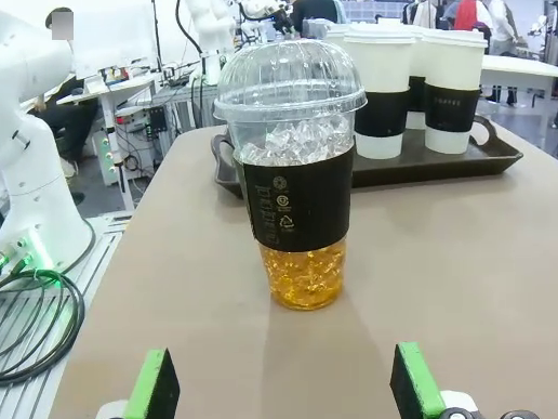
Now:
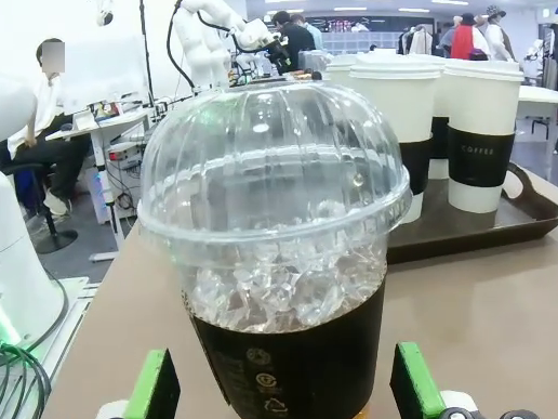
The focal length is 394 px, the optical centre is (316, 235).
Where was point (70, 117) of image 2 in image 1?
[81, 82]
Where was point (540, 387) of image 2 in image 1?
[499, 262]
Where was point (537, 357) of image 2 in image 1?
[498, 245]
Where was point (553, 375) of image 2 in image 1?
[509, 256]
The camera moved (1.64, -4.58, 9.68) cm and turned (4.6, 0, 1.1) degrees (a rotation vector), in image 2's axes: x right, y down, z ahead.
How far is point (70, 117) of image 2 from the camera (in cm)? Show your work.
In image 1: (81, 82)
Lens distortion: too large to triangulate
Depth by eye ≈ 234.9 cm
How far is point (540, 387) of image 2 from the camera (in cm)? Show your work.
In image 1: (499, 262)
Lens distortion: too large to triangulate
Depth by eye ≈ 19.2 cm
